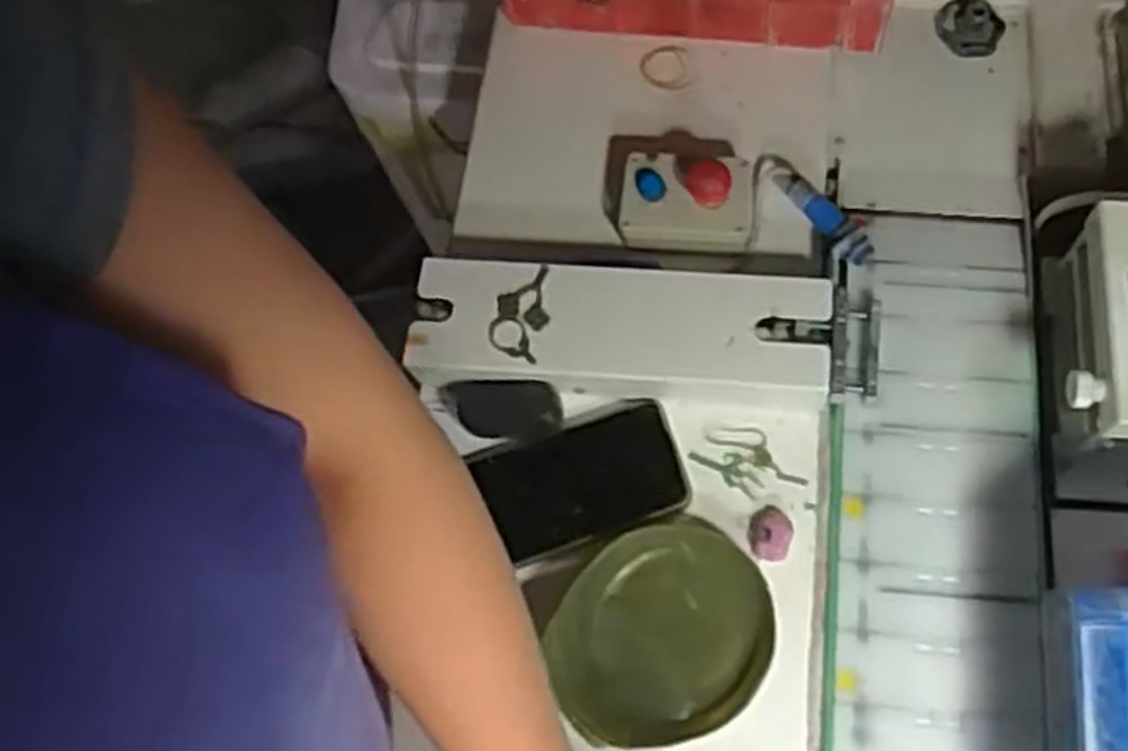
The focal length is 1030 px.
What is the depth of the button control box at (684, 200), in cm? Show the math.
Opposite edges: (616, 200), (754, 200)
True size ~ 9.1 cm
Apparent size = 754 - 616 = 138 px
Depth = focal length * true size / apparent size = 1030 * 9.1 / 138 = 67.9 cm
